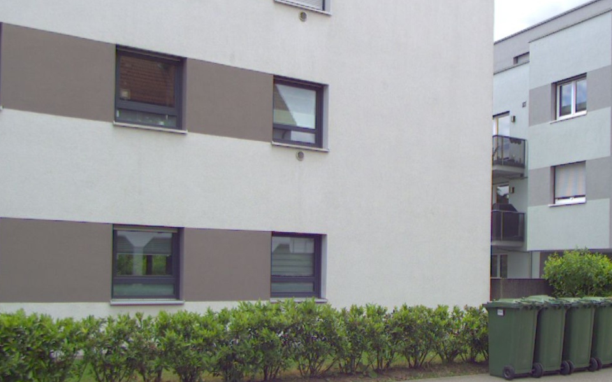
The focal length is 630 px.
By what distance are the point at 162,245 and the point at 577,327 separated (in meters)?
7.38

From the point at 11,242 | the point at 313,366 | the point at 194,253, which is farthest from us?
the point at 194,253

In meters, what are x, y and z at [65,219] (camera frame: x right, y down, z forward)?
(-4.04, 0.47, 10.78)

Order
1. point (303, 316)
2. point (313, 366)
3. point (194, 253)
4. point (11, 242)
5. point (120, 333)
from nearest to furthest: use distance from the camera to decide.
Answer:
1. point (120, 333)
2. point (303, 316)
3. point (313, 366)
4. point (11, 242)
5. point (194, 253)

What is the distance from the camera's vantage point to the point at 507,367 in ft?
27.1

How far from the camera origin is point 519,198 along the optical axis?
24400mm

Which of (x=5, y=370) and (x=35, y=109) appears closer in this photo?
(x=5, y=370)

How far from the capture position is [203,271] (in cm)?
1187

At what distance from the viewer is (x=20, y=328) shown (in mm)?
6334

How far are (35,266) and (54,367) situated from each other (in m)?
4.59

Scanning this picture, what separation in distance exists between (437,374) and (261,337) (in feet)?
8.07

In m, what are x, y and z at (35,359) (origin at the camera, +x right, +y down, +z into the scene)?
(-2.73, 1.64, 6.31)

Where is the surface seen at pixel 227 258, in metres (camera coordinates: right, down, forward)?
(-1.50, 1.26, 12.10)

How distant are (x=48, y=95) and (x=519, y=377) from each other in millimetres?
8587

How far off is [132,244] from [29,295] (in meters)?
1.96

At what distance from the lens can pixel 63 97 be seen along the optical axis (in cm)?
1100

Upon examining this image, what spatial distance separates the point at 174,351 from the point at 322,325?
192 cm

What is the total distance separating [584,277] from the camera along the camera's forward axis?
15.4 metres

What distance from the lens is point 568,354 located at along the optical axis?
882cm

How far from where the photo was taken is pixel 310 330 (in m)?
8.16

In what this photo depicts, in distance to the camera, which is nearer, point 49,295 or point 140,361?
point 140,361

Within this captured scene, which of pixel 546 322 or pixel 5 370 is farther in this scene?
pixel 546 322

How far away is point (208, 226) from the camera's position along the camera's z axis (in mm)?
11950
